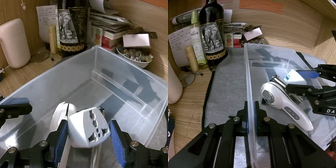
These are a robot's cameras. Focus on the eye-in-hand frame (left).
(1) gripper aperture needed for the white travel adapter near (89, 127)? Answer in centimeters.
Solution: Roughly 4.2 cm.
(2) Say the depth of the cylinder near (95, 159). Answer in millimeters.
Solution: Somewhere near 133 mm.
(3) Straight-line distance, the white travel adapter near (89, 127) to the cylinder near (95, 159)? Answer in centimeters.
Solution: Roughly 6.9 cm.
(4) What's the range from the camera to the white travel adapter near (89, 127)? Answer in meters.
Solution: Around 0.098 m.
